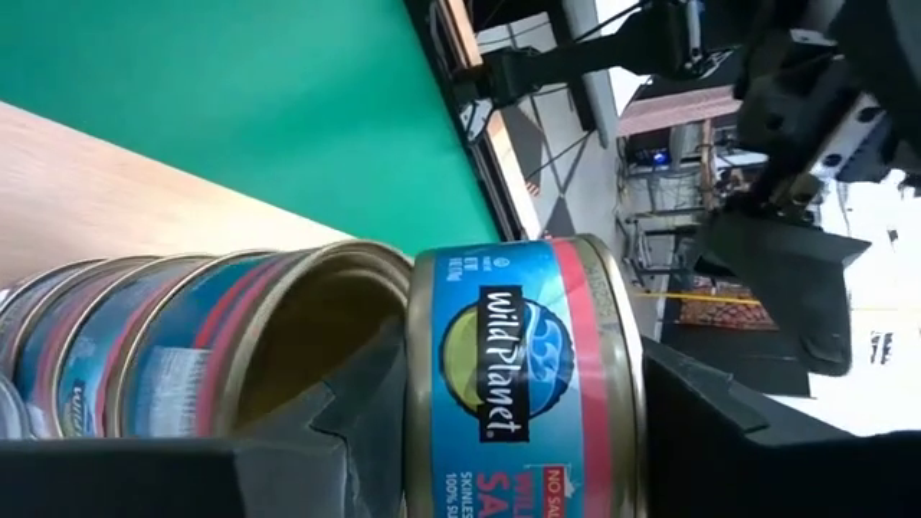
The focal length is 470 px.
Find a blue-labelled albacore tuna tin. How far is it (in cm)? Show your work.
Pixel: (525, 407)
Edges: (410, 376), (641, 376)
Apparent span = 641 - 410 = 231 px
Physical span: about 4.2 cm
Depth = focal length * physical span / apparent span = 470 * 4.2 / 231 = 8.5 cm
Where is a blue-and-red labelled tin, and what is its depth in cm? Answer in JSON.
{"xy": [104, 331], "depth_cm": 12.7}
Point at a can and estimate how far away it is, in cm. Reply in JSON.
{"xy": [251, 330], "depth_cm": 10.5}
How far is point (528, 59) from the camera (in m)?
0.692
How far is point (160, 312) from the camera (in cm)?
12.1
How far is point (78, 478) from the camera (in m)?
0.035
